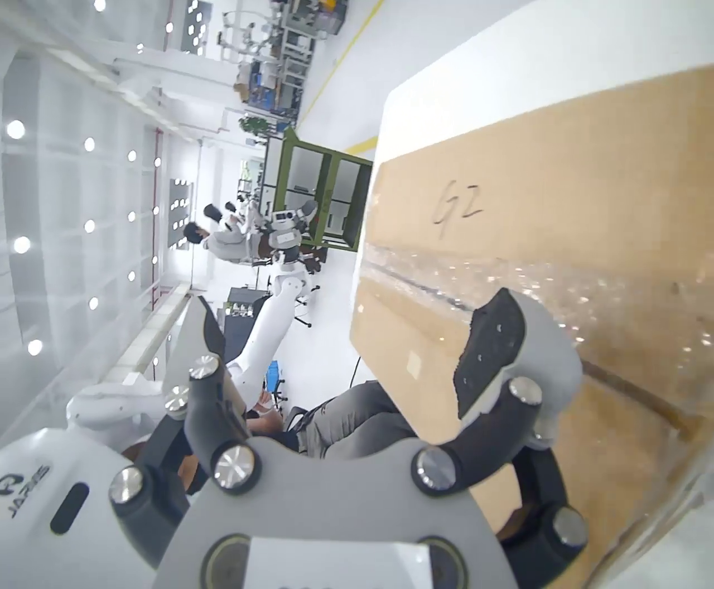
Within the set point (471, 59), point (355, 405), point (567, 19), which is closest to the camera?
point (567, 19)

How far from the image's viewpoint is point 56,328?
4.920 meters

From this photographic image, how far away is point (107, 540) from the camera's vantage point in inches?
11.21

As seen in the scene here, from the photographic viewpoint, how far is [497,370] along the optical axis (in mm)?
71

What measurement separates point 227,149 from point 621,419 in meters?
8.173

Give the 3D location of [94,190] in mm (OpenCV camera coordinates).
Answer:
(-5842, -2139, 5809)

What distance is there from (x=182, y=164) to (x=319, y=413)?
8265 mm

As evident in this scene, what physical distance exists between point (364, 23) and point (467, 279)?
3.817 meters

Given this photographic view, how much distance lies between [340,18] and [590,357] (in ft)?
16.280

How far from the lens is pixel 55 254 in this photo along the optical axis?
16.182 ft

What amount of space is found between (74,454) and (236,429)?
488 mm

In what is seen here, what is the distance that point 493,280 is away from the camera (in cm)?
16.1

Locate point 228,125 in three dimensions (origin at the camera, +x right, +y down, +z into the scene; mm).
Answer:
(-3101, -4086, 6753)

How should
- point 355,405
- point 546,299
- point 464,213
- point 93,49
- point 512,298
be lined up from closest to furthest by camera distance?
1. point 512,298
2. point 546,299
3. point 464,213
4. point 355,405
5. point 93,49

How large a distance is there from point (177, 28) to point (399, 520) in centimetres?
884.3

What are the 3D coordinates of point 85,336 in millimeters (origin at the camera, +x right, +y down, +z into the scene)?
(-5743, 1164, 5525)

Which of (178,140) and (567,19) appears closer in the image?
(567,19)

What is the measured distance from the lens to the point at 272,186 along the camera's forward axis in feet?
6.386

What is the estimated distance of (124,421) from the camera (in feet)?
1.629

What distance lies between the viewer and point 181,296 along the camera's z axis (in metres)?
6.864

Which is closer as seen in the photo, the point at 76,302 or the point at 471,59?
the point at 471,59

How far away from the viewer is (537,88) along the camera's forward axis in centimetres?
29.7
